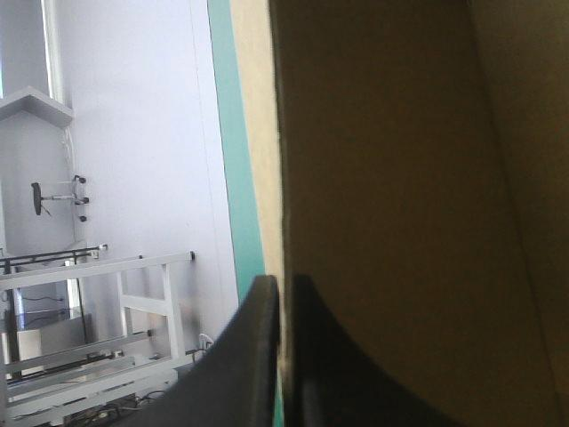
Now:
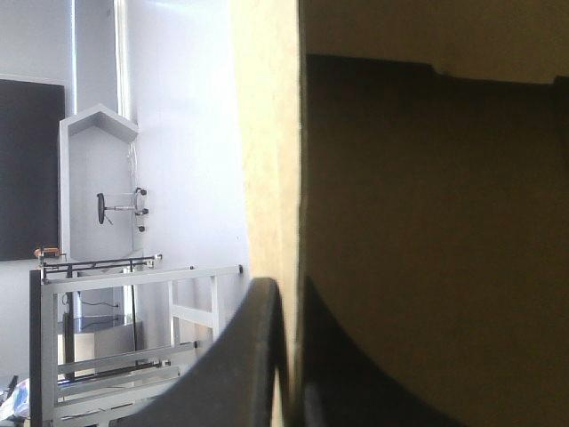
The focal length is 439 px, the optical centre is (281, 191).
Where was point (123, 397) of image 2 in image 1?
[76, 392]
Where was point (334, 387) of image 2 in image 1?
on the gripper
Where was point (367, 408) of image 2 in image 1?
on the gripper
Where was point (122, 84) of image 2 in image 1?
[52, 65]
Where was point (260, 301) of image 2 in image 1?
on the gripper
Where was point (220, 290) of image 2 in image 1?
[172, 277]
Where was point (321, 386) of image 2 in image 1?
on the gripper
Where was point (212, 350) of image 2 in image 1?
on the gripper
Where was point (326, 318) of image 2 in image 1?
on the gripper
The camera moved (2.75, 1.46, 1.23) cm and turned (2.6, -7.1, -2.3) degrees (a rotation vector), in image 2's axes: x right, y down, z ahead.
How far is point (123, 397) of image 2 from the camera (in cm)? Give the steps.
Match in image 1: (76, 392)
Lens distortion: small
Without the rotation = (76, 392) rotated by (-2.6, 7.1, 2.3) degrees = (128, 399)
Disparity in x = 128 - 123 = 5 px, too small to triangulate
Estimated depth ≈ 249.8 cm
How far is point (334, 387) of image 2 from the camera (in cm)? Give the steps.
Match in image 1: it moves with the camera, so can't triangulate
Estimated depth ≈ 6.8 cm
